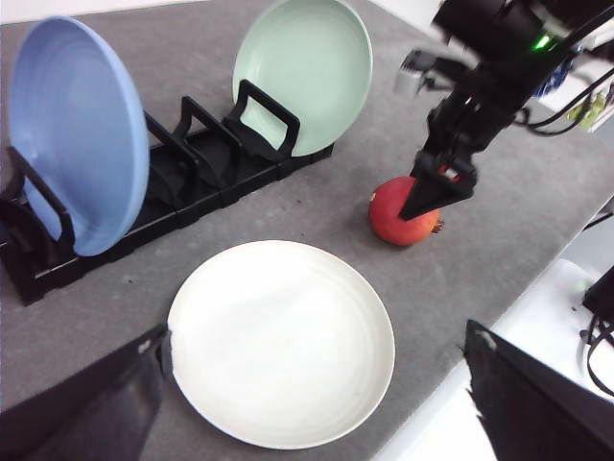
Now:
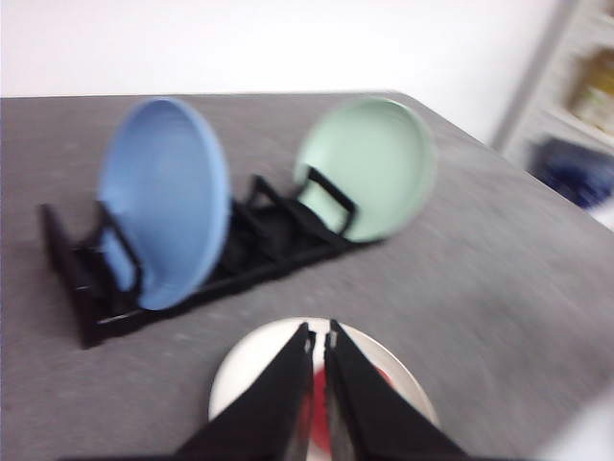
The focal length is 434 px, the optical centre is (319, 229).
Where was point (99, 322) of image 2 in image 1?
[35, 276]
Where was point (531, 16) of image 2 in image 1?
out of view
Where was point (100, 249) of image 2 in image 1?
[24, 199]
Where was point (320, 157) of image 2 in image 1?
[254, 68]
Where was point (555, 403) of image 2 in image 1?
[505, 286]
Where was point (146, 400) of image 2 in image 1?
[101, 345]
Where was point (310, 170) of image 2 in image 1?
[242, 85]
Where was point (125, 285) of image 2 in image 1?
[56, 235]
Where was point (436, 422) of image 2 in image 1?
[393, 320]
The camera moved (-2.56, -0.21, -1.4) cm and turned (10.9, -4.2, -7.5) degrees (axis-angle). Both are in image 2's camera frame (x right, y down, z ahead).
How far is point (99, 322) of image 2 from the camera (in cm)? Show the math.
Same point in image 1: (35, 276)
Lens distortion: small
With the camera's turn undone = (35, 276) rotated by (-10.9, 4.2, 7.5) degrees = (62, 322)
Parallax in x = 62 - 99 = -37 px
Pixels from centre = 62 - 319 = -257 px
Depth = (focal length * move right - pixels from centre * move ahead) / parallax = (434 * (-2.56) - (-257) * (-1.4)) / (-37) = (-1111.04 - 359.8) / (-37) = -1470.84 / (-37) = 39.8 cm
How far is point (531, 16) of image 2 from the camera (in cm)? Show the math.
Same point in image 1: out of view, so can't triangulate
Depth by eye ≈ 133.4 cm
